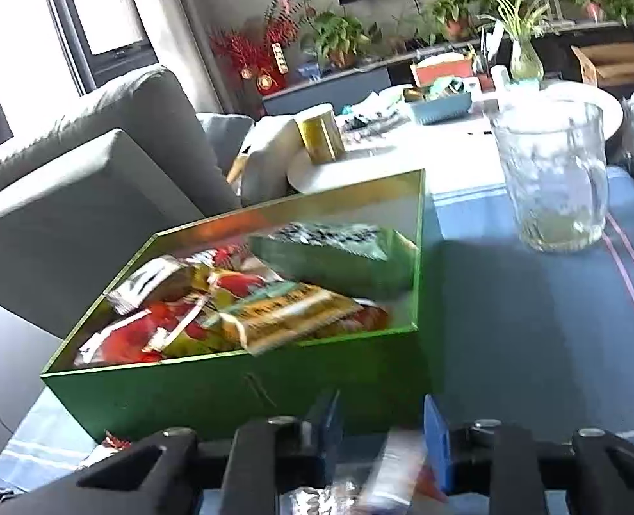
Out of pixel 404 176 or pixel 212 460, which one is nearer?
pixel 212 460

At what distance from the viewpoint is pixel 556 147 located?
0.906 ft

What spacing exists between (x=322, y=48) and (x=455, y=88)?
1384 mm

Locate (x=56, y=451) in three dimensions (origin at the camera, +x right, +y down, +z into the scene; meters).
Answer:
(-0.220, 0.152, 0.325)

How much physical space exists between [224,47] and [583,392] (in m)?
2.497

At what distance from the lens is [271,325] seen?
228 millimetres

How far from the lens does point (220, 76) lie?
2327 millimetres

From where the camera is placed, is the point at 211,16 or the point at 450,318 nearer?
the point at 450,318

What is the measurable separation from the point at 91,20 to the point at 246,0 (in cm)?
85.5

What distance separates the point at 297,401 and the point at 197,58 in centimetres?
231.5

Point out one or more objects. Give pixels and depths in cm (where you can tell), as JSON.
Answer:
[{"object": "glass jug", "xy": [554, 181]}, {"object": "grey sofa", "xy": [77, 194], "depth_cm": 59.2}]

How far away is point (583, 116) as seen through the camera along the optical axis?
0.298m

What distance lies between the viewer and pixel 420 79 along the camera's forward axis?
120.1cm

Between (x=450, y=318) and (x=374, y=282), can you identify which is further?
(x=450, y=318)

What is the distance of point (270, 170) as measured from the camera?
3.186ft

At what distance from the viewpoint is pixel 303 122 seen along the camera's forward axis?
3.233ft

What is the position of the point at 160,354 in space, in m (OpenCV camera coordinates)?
(-0.092, 0.055, 0.263)

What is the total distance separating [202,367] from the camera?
0.242 m
